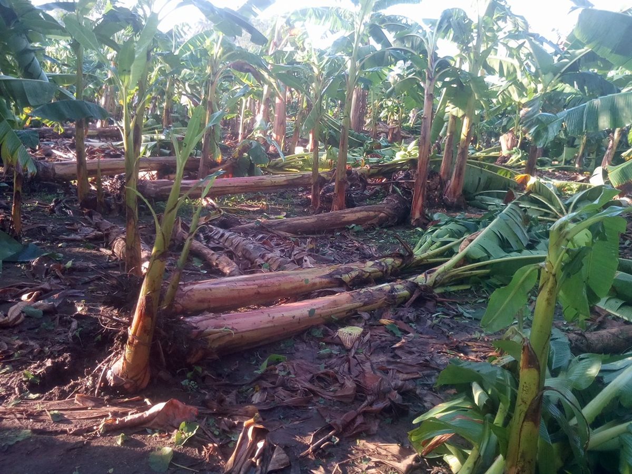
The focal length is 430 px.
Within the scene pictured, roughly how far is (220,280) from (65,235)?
3.38m

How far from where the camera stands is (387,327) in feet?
14.6

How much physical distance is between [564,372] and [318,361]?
6.14 ft

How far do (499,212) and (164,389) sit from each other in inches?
215

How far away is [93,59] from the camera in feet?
60.9

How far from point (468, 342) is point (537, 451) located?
2044 mm

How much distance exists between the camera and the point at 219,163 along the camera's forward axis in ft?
33.6

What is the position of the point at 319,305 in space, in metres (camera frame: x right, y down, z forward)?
(0.04, 0.68, 4.31)

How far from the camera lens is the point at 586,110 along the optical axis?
625cm

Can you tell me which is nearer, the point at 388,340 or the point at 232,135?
the point at 388,340

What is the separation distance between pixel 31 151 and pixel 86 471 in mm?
11766

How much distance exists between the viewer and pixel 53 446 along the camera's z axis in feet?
8.16

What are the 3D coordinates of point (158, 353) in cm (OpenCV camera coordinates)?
(-114, 85, 313)

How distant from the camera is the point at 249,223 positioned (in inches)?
273

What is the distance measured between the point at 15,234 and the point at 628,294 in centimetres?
706

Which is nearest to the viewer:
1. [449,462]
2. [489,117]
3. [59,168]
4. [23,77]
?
[449,462]

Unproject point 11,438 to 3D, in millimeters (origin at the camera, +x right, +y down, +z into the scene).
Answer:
(-1752, 1160, 2490)

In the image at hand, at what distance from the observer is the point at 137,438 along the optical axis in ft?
8.55

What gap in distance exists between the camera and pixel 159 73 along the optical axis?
10.7 metres

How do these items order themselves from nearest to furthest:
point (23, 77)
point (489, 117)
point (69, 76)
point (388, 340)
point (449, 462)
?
1. point (449, 462)
2. point (388, 340)
3. point (23, 77)
4. point (69, 76)
5. point (489, 117)

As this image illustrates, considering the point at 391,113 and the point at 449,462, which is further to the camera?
the point at 391,113

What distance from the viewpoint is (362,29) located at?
322 inches
